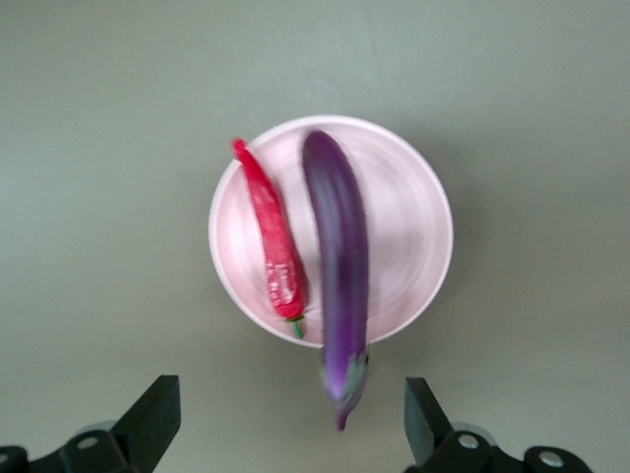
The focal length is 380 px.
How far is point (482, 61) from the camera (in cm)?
28.2
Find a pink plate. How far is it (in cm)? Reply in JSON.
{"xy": [408, 211], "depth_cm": 31.3}
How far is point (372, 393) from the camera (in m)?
0.380
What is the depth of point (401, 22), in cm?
27.8
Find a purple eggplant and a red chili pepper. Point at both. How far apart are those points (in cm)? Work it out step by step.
Purple eggplant: at (333, 187), depth ≈ 23.4 cm
Red chili pepper: at (283, 265), depth ≈ 31.4 cm
Offset across the image ≈ 6.5 cm
Depth offset = 31.4 - 23.4 = 8.0 cm
Total distance = √(offset across the image² + depth offset²) = √(6.5² + 8.0²) = 10.3 cm
